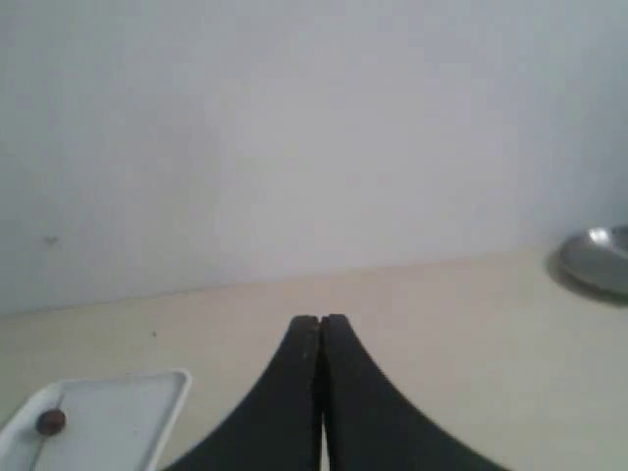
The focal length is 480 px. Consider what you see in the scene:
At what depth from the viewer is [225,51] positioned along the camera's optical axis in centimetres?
60.7

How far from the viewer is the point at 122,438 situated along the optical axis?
48.5 centimetres

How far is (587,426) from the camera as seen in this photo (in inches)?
16.29

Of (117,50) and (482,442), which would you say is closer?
(482,442)

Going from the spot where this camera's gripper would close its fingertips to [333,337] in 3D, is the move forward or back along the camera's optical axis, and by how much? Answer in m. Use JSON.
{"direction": "back", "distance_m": 0.018}

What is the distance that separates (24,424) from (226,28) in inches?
19.83

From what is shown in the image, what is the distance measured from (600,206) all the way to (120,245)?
2.286ft

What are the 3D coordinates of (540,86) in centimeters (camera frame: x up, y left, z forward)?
(16.6, -29.0, 62.0)

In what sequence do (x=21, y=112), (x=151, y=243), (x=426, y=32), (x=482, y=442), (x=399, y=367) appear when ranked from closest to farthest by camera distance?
1. (x=482, y=442)
2. (x=399, y=367)
3. (x=426, y=32)
4. (x=21, y=112)
5. (x=151, y=243)

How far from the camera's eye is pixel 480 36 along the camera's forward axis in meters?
0.596

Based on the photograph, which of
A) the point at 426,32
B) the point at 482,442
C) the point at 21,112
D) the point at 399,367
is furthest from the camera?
the point at 21,112

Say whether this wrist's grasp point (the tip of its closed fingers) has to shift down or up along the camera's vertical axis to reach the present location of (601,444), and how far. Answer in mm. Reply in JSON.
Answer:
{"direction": "down", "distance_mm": 151}

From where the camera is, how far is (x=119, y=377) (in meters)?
0.571

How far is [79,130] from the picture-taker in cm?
65.2

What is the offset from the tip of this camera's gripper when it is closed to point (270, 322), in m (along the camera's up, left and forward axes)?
(-0.106, 0.057, 0.522)

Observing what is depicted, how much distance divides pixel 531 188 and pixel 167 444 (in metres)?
0.556

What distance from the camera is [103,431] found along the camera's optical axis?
498 millimetres

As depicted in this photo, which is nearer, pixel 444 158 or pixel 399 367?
pixel 399 367

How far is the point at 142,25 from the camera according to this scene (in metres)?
0.596

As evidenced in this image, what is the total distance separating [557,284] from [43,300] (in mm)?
750

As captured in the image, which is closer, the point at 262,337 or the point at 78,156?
the point at 262,337

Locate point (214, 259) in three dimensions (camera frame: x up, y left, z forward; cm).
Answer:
(-6.4, 14.8, 73.3)

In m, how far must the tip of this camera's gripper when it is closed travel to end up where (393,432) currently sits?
0.052

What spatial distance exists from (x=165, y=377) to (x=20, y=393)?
0.601 ft

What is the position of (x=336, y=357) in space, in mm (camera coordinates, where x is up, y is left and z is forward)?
(-27, -5, 93)

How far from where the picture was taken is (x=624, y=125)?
0.642 metres

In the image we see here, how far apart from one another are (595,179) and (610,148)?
4.5 centimetres
